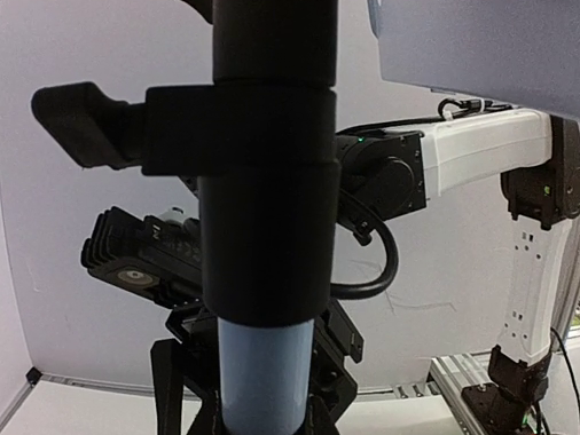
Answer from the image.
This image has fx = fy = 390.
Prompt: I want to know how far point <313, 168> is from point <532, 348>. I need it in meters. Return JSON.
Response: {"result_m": 0.490}

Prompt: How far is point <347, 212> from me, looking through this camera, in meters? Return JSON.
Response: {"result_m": 0.251}

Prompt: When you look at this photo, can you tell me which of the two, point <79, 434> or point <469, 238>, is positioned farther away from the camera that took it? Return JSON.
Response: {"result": "point <469, 238>"}

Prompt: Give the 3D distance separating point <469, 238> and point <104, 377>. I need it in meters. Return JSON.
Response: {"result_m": 0.675}

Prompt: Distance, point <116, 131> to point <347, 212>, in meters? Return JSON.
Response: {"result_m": 0.201}

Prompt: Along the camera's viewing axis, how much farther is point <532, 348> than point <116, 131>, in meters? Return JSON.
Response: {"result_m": 0.345}

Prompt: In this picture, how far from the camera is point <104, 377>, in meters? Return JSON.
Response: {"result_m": 0.599}

